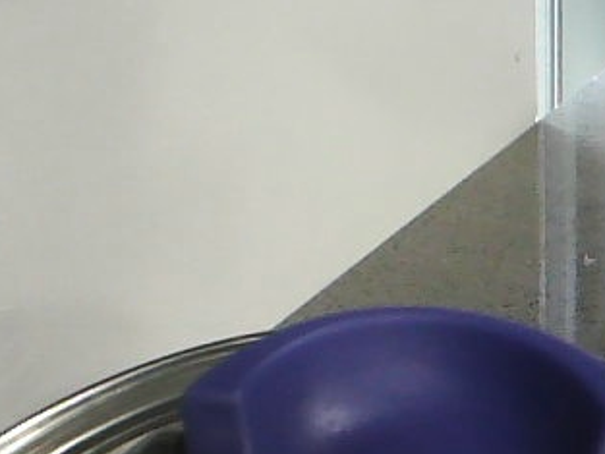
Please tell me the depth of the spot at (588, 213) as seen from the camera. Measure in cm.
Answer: 60.6
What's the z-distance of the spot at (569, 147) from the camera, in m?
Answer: 0.691
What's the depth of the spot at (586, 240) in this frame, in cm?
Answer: 57.6
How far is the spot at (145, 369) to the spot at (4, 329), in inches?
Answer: 8.0
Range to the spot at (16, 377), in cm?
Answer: 41.9
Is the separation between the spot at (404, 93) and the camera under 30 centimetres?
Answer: Nope.
